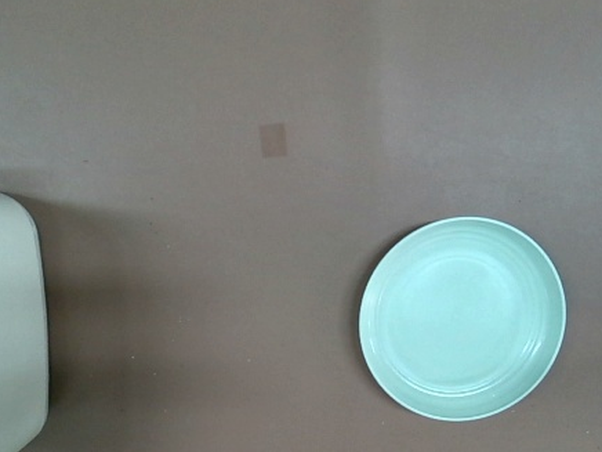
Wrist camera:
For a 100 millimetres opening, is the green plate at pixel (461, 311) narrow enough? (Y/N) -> N.
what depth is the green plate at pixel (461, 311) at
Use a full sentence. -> Relative to the camera, the green plate at pixel (461, 311) sits at a depth of 52 centimetres.
